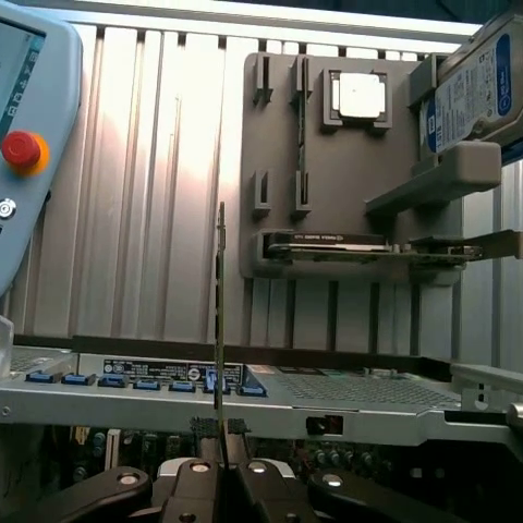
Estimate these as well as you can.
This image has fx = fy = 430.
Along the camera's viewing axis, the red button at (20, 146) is 34.3 centimetres out.
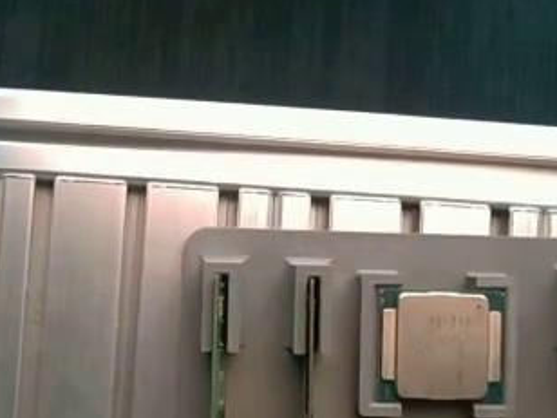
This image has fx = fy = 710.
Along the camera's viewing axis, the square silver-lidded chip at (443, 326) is 28.9 centimetres out.
